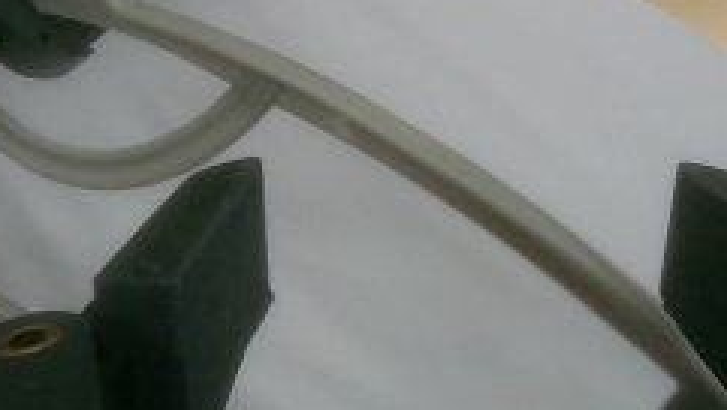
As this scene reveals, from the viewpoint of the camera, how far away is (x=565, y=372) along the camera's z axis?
259 mm

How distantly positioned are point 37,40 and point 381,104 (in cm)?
19.0

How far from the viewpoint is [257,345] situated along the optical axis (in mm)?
259

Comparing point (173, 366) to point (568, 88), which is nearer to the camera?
point (173, 366)

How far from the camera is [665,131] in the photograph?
33.2 centimetres

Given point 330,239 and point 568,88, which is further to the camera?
point 568,88

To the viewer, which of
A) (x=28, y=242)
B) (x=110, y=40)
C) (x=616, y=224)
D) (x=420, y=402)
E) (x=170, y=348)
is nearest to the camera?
(x=170, y=348)

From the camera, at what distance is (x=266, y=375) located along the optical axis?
0.828ft

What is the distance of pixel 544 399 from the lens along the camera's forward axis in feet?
0.83

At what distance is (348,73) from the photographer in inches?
13.43

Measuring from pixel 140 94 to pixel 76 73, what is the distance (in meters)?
0.04

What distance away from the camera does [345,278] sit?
0.28 m

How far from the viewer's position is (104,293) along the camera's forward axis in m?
0.07

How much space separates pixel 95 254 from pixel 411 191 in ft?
0.45

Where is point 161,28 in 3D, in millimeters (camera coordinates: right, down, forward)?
(-45, -39, 146)

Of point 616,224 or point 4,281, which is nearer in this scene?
point 4,281

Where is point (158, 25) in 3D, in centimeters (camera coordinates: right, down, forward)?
(-4.5, -4.0, 14.7)

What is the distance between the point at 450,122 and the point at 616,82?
3.98 inches

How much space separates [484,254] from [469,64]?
4.63 inches

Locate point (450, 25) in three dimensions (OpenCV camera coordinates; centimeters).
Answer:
(5.0, -10.3, 36.7)

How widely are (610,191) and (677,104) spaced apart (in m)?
0.08

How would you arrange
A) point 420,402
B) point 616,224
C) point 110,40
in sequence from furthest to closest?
point 110,40 → point 616,224 → point 420,402

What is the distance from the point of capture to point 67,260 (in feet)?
0.90
